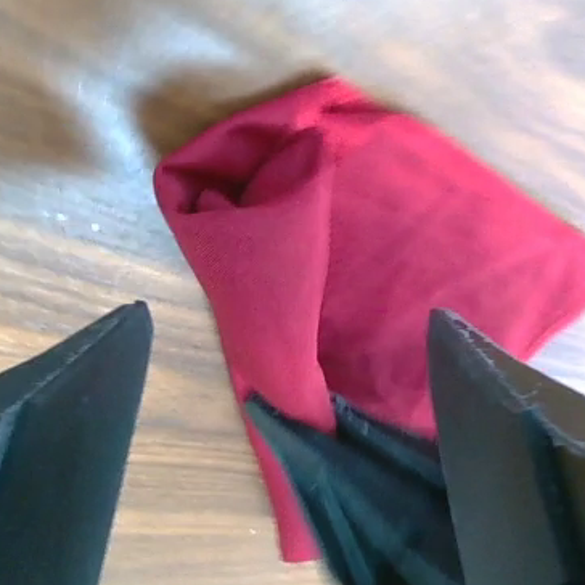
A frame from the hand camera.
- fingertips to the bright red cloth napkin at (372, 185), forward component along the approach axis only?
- 6.7 cm ahead.
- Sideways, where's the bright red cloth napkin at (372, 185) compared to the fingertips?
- Roughly 2.6 cm to the right for the bright red cloth napkin at (372, 185).
